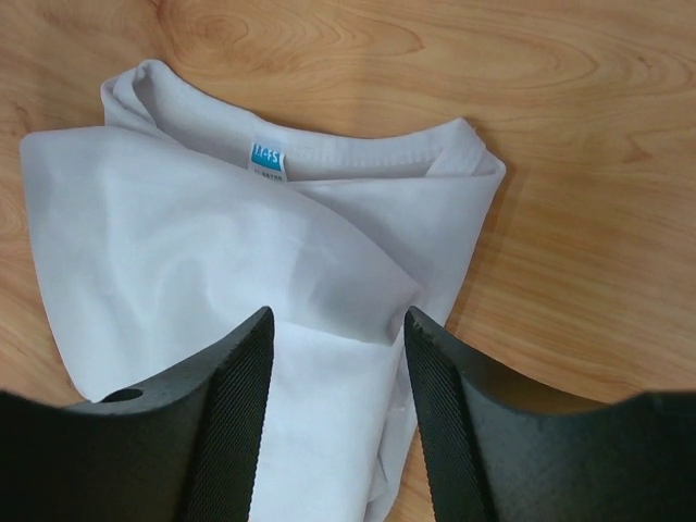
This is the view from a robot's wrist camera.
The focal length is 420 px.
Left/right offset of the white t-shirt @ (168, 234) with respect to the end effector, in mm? That's 84mm left.
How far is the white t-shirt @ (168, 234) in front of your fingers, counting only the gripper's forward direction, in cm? I'd say 6.1cm.
